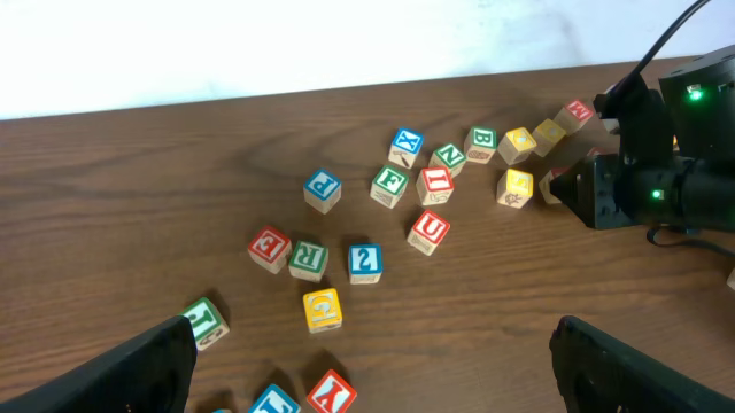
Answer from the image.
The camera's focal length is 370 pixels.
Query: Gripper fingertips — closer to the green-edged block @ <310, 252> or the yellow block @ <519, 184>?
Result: The green-edged block.
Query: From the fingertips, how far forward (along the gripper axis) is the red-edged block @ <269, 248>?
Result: 8.9 inches.
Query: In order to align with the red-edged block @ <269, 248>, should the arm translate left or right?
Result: Left.
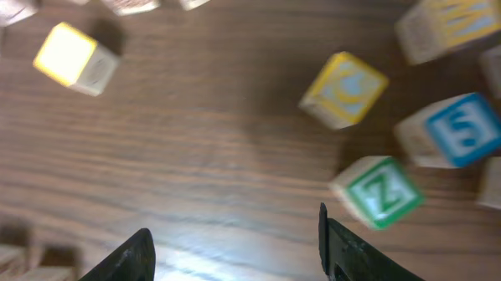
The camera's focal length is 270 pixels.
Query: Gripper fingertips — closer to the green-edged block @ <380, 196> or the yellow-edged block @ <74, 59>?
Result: The green-edged block.
